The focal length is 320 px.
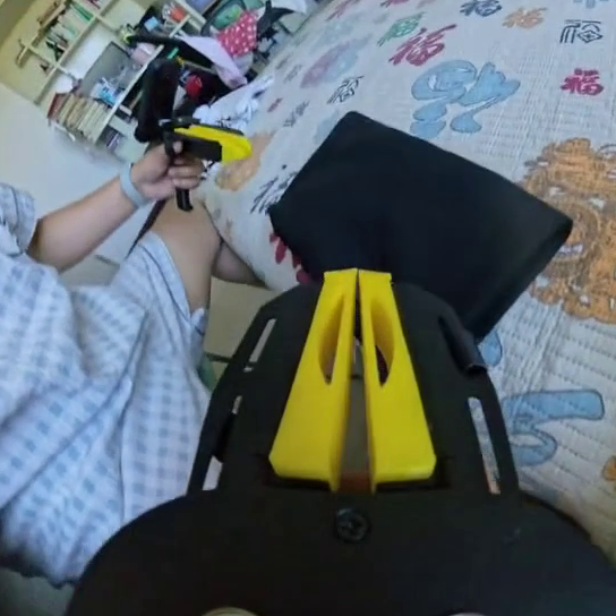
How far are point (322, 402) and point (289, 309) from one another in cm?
3.5

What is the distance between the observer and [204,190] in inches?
26.99

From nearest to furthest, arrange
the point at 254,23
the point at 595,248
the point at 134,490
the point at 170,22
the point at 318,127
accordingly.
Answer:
the point at 595,248
the point at 134,490
the point at 318,127
the point at 254,23
the point at 170,22

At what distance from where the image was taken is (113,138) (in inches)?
77.87

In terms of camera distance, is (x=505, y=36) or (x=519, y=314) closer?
(x=519, y=314)

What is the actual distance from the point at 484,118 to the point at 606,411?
292mm

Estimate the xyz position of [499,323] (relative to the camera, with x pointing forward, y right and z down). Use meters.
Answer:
(0.200, 0.137, 0.013)

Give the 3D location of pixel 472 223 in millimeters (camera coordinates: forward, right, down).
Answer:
(208, 121, -62)

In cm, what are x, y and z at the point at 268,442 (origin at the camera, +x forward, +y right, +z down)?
(6.7, -0.9, 2.9)

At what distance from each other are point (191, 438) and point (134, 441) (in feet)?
0.178

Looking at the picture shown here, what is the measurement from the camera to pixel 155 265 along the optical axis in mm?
501

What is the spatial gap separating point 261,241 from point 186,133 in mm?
189

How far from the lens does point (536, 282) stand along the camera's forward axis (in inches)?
7.43

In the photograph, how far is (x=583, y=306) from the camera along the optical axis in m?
0.159

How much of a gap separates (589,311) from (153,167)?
510 mm

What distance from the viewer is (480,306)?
0.193 meters

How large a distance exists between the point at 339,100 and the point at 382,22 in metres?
0.271

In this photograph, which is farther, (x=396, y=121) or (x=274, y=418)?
(x=396, y=121)

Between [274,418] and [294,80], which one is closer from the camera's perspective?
[274,418]

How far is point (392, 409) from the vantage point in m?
0.069

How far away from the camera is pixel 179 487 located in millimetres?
244

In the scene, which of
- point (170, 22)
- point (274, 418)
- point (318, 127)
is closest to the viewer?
point (274, 418)

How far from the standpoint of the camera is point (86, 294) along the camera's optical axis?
0.345m
